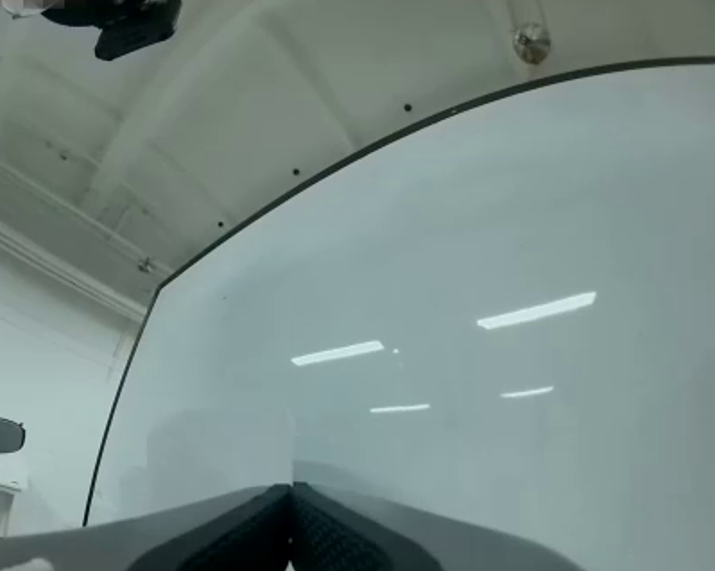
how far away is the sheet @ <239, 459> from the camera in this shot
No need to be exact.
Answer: 0.16 m
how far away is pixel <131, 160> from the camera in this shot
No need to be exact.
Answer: 2.02 m
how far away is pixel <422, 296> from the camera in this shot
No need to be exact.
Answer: 0.18 m
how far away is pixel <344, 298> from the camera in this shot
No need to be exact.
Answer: 0.21 m
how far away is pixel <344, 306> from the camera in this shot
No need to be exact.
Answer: 0.21 m
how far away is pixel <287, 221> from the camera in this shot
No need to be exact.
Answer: 0.34 m
